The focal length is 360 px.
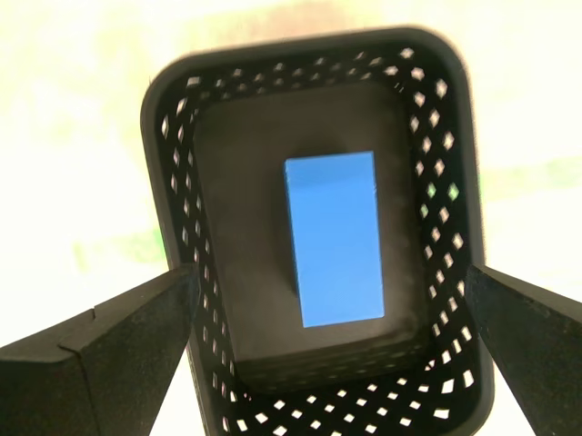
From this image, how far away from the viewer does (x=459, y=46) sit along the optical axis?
203mm

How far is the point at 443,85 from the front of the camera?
0.16 m

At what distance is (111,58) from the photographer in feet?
0.63

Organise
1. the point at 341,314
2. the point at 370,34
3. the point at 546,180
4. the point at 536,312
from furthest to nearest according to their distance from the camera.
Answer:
the point at 546,180 > the point at 341,314 > the point at 370,34 > the point at 536,312

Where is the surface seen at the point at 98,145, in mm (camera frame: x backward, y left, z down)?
(-197, 111, -42)

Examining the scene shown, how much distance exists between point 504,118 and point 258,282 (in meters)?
0.18

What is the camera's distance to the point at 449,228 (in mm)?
178

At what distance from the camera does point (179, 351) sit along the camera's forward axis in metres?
0.09

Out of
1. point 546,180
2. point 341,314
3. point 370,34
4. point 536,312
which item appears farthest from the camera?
point 546,180

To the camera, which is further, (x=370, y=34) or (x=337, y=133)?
(x=337, y=133)

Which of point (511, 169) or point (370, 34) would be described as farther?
point (511, 169)

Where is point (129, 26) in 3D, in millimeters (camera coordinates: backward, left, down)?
(-189, 90, -105)

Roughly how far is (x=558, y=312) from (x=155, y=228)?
0.19 meters

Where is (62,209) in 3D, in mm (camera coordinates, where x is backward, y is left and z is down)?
(-200, 133, -7)

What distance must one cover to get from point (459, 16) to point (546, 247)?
0.495ft

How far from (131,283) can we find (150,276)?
0.040ft

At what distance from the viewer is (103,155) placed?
7.78 inches

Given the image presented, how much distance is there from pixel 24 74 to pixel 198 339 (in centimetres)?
16.9

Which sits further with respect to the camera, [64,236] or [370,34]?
[64,236]

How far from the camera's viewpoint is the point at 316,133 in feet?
0.67

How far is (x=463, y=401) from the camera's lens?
181mm

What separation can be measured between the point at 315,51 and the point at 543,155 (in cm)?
16.2

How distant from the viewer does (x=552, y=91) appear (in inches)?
8.29
